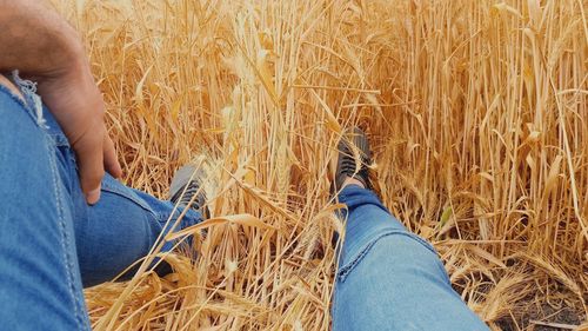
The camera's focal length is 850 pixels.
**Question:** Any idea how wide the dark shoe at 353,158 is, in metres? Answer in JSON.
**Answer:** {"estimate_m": 0.111}

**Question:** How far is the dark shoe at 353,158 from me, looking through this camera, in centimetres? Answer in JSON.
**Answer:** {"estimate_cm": 278.9}

